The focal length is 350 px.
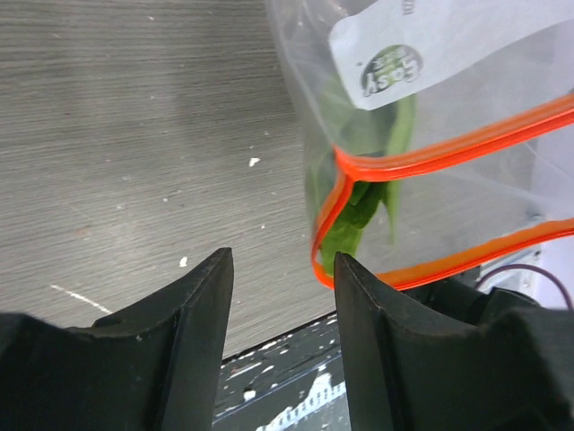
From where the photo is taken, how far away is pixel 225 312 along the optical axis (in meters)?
0.130

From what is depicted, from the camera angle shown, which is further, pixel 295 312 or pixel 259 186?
pixel 295 312

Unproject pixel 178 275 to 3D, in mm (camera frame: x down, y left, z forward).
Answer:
(50, 95, 305)

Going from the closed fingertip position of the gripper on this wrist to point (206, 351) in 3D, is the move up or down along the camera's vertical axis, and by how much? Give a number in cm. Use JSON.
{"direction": "down", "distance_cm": 2.2}

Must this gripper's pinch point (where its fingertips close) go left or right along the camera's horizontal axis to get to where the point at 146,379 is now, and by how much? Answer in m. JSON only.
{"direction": "left", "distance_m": 0.022}

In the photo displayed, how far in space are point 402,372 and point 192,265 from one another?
0.270 metres

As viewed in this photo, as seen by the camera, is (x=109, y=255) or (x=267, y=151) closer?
(x=109, y=255)

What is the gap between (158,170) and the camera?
27.4 centimetres

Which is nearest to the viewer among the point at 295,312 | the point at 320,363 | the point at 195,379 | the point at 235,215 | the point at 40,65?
the point at 195,379

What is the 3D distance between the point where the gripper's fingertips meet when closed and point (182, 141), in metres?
0.170

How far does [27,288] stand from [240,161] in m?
0.186

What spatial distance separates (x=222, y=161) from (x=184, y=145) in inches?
1.38

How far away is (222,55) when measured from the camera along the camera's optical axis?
0.277 m

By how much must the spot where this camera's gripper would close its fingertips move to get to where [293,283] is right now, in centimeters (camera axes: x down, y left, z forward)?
(5.3, -0.9, 22.7)

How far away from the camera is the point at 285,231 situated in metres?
0.353

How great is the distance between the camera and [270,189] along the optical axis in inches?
13.03

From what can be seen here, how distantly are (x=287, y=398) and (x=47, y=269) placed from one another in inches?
11.63

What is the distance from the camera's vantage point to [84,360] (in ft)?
0.152

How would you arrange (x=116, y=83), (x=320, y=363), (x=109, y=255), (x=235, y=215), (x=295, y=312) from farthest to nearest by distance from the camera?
(x=320, y=363)
(x=295, y=312)
(x=235, y=215)
(x=109, y=255)
(x=116, y=83)

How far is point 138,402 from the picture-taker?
0.062 m

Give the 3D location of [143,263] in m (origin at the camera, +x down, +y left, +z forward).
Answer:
(0.038, 0.117, 0.287)

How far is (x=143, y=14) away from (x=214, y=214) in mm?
158

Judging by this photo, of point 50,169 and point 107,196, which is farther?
point 107,196

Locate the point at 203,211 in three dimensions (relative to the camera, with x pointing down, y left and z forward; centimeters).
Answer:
(-0.5, 7.2, 30.3)

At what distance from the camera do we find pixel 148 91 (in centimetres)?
25.6

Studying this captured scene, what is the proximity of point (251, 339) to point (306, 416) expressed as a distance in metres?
0.155

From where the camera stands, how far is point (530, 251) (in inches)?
25.79
